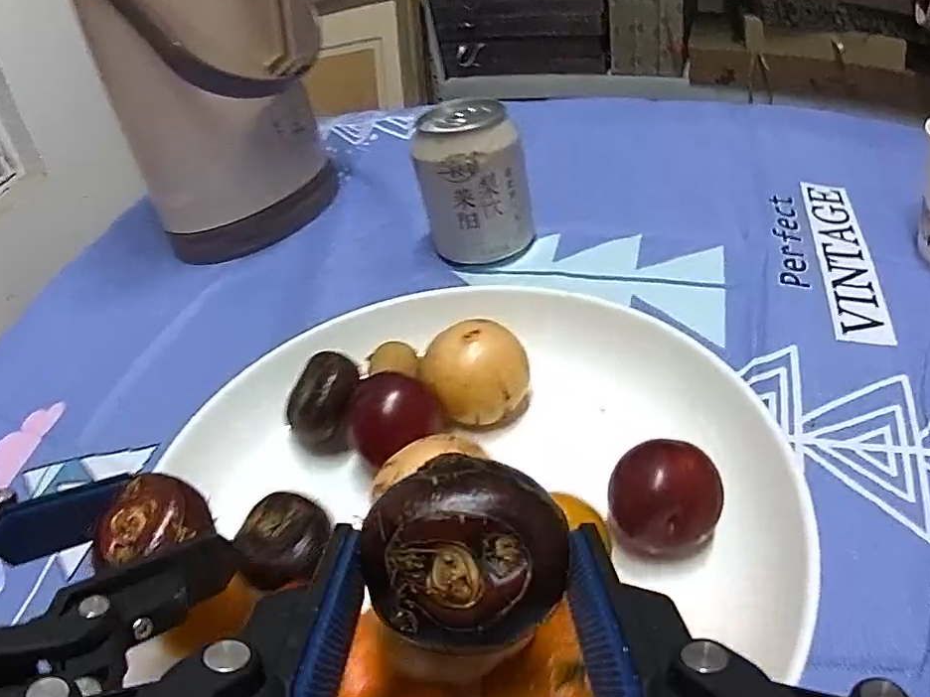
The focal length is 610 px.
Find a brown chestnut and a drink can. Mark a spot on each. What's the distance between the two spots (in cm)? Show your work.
Brown chestnut: pixel (463, 545), depth ≈ 10.7 cm
Drink can: pixel (469, 160), depth ≈ 31.7 cm
Offset across the image ≈ 15.4 cm
Depth offset = 31.7 − 10.7 = 21.0 cm
Straight-line distance = √(offset across the image² + depth offset²) = √(15.4² + 21.0²) = 26.0 cm
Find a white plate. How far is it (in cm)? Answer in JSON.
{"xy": [618, 379], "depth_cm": 26.0}
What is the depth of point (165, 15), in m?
0.313
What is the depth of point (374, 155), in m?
0.518
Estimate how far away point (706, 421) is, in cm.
22.7
